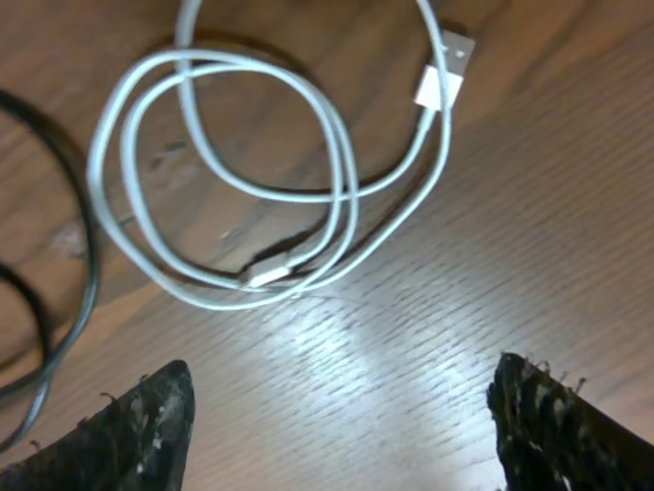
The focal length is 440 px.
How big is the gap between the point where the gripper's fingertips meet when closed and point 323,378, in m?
0.122

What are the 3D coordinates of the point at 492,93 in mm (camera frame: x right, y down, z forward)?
(62, -57, 164)

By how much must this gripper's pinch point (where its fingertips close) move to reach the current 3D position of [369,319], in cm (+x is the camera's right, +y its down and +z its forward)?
(1.8, -0.1, 10.6)

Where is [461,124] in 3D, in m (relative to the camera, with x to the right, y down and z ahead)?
(0.052, -0.046, 0.168)

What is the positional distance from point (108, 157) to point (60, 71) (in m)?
0.033

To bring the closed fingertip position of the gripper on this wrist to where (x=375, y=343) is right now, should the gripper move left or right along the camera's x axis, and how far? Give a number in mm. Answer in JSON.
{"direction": "right", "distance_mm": 21}

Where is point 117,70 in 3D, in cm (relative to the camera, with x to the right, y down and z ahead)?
(-7.6, -6.4, 16.1)

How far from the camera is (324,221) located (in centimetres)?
18.3

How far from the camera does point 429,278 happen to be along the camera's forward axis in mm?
193

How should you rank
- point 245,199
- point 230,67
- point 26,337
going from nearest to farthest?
point 230,67, point 245,199, point 26,337

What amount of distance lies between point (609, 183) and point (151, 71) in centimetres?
18.4

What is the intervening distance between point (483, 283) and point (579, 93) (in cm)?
8.4

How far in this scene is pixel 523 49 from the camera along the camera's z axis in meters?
0.159

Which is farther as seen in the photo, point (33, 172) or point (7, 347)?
point (7, 347)

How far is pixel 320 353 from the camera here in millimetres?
208

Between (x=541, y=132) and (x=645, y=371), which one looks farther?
(x=645, y=371)

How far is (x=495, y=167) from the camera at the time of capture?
6.88 inches

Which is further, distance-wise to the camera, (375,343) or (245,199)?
(375,343)

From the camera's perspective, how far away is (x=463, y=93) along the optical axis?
16.4 cm

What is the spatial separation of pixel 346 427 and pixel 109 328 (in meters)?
0.124

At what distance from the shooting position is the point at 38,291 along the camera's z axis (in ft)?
0.637

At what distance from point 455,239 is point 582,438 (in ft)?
0.427

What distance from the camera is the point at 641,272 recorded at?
0.193m

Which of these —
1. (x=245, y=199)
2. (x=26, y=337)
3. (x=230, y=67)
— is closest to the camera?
(x=230, y=67)

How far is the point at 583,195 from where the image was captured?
179 millimetres

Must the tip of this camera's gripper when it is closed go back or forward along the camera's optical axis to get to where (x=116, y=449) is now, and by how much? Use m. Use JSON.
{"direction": "back", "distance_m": 0.027}

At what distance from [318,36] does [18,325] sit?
0.594 ft
